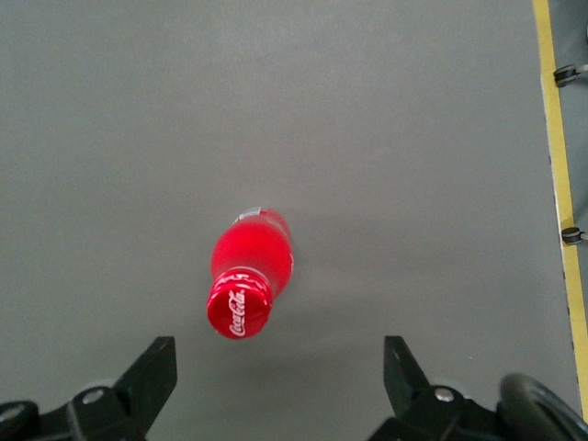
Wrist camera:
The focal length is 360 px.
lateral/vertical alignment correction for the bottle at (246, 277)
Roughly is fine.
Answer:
0 inches to the left / 1 inch up
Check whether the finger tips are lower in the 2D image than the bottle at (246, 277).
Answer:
yes
